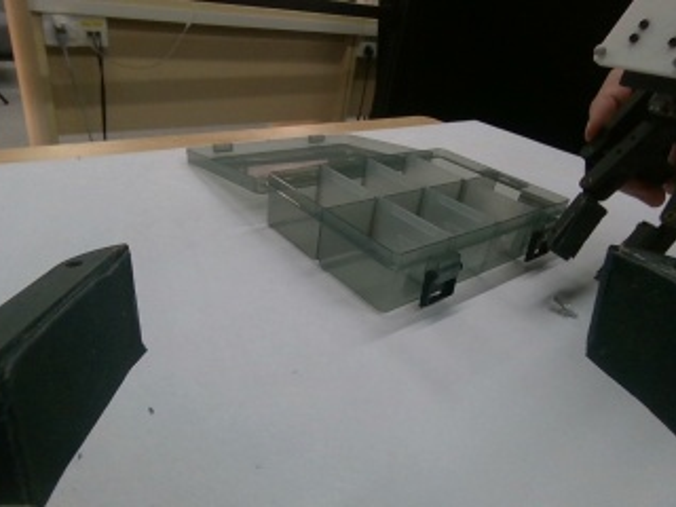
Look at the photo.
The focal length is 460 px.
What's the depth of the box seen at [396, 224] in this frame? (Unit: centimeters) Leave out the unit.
30.6
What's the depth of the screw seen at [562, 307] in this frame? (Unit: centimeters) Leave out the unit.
30.7
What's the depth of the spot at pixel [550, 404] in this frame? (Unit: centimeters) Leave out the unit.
23.0
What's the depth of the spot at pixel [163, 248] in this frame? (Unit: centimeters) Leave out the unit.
29.5
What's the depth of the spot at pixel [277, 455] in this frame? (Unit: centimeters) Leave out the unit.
18.1
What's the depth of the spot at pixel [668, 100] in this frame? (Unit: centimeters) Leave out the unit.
26.1
